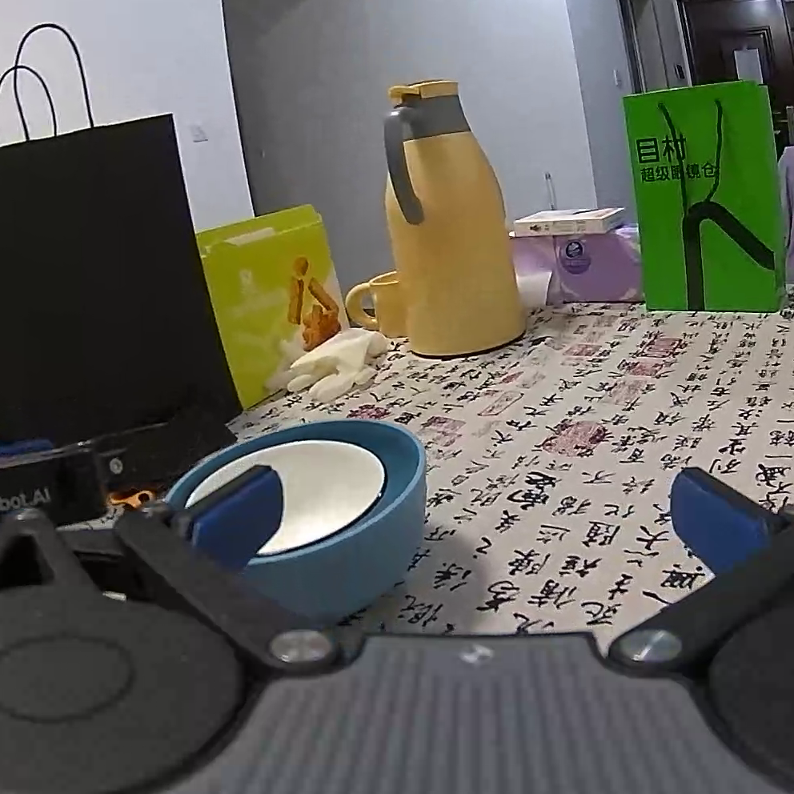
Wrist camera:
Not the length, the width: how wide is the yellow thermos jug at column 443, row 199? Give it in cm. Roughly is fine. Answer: ~13 cm
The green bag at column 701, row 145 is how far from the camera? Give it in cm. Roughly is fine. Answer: ~65 cm
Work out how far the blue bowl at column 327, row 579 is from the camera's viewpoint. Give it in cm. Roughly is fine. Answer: ~25 cm
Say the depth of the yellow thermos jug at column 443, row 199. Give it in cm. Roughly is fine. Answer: ~65 cm
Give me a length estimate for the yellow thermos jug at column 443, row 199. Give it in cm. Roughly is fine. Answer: ~32 cm
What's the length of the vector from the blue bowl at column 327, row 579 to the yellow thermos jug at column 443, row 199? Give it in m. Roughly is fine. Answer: ~0.48 m
